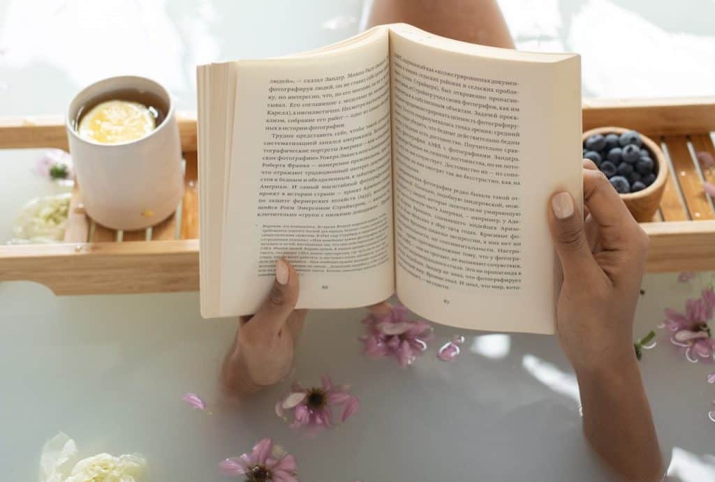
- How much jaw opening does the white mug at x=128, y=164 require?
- 8.0 centimeters
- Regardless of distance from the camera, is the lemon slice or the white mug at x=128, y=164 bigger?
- the white mug
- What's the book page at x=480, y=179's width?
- 11.6 centimeters
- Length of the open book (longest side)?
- 24.2 centimeters
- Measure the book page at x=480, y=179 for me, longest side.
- 17.9 centimeters
